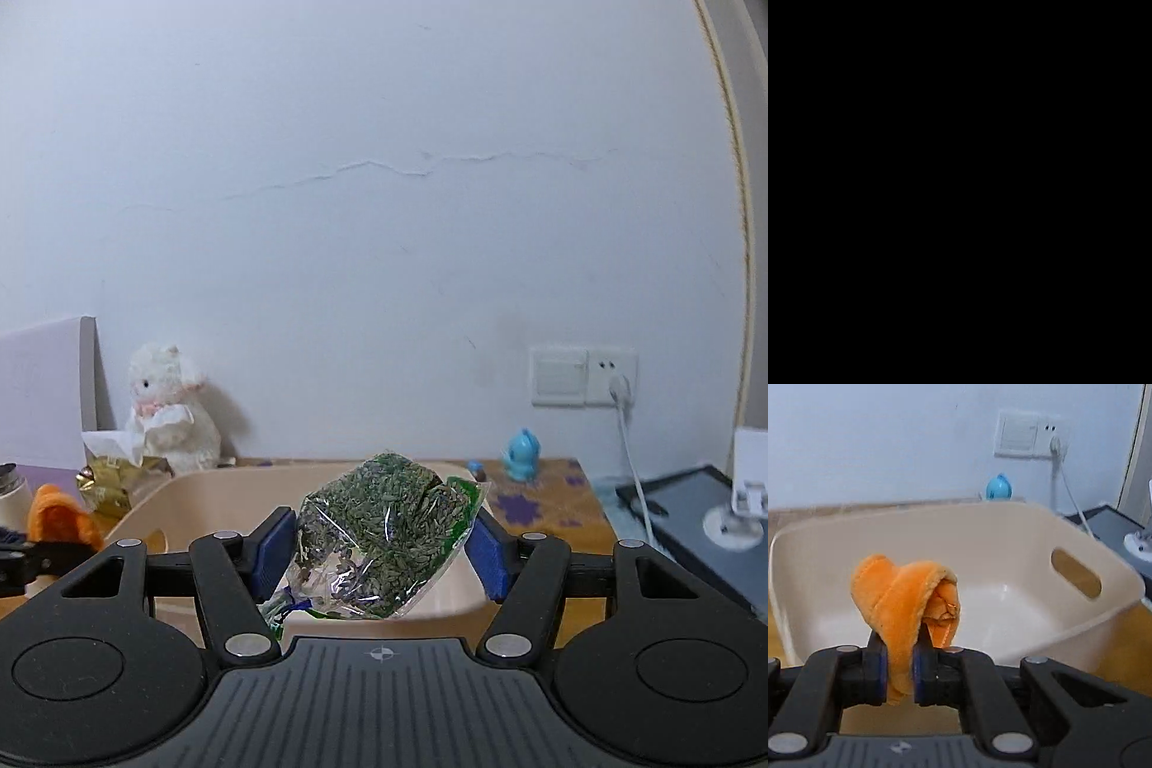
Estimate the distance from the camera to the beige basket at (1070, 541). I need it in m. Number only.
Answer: 0.399
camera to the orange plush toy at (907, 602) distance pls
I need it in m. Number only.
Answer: 0.122
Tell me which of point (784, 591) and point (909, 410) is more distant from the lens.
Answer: point (909, 410)
